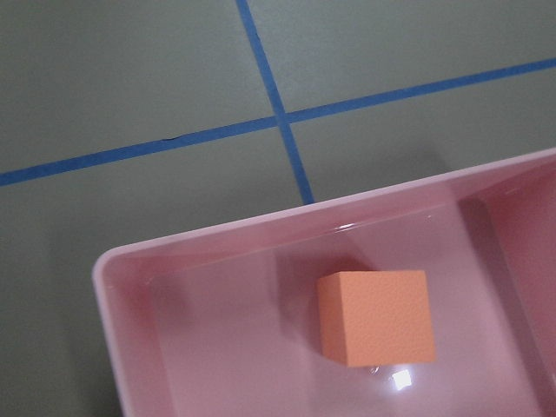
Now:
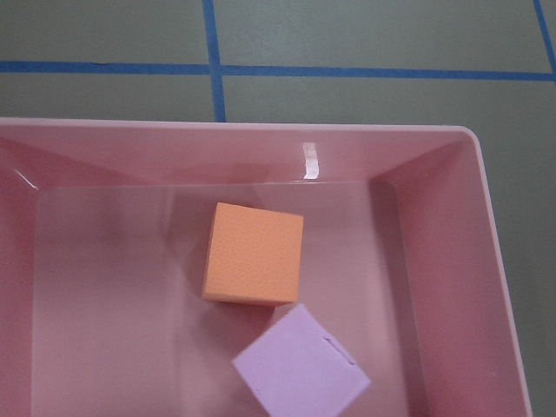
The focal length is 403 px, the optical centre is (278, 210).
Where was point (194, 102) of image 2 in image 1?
[270, 158]
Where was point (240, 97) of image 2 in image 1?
[312, 142]
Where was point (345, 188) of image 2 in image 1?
[435, 214]
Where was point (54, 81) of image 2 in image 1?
[133, 167]
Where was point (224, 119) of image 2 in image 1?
[302, 169]
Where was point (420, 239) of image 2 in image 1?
[526, 253]
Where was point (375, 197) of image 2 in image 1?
[467, 216]
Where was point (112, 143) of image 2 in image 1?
[229, 234]
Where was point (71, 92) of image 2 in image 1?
[152, 174]
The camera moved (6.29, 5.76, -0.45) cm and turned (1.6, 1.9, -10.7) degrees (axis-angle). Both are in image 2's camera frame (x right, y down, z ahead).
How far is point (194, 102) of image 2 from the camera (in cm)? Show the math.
Same point in image 1: (270, 158)
Lens distortion: small
With the camera's turn undone = (270, 158) rotated by (-1.6, -1.9, 10.7) degrees = (265, 167)
Shift in x = 265 - 194 = 71 px
Pixels from centre = 265 - 278 = -13 px
Depth = (focal length · move right - pixels from centre · move ahead) / shift = (403 · 6.29 - (-13) · (-0.45)) / 71 = (2534.87 - 5.85) / 71 = 2529.02 / 71 = 35.6 cm
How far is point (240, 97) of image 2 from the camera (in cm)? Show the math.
Same point in image 1: (312, 142)
Lens distortion: small
With the camera's turn undone = (312, 142) rotated by (-1.6, -1.9, 10.7) degrees = (309, 160)
Shift in x = 309 - 240 = 69 px
Pixels from centre = 309 - 278 = 31 px
Depth = (focal length · move right - pixels from centre · move ahead) / shift = (403 · 6.29 - 31 · (-0.45)) / 69 = (2534.87 - (-13.95)) / 69 = 2548.82 / 69 = 36.9 cm
